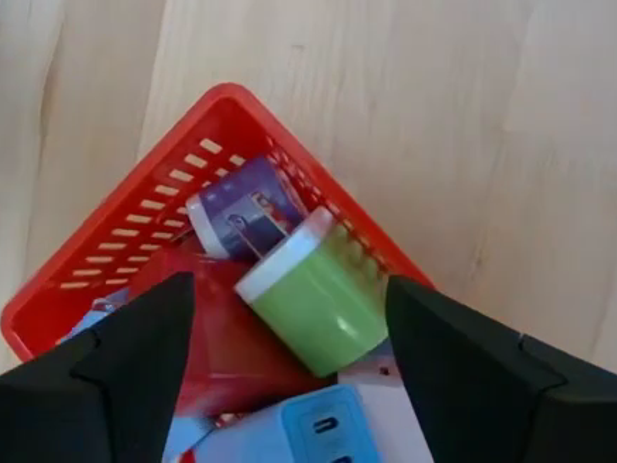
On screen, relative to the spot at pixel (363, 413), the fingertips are higher.
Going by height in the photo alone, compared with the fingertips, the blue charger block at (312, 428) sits lower.
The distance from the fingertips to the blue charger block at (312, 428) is 1.9 in.
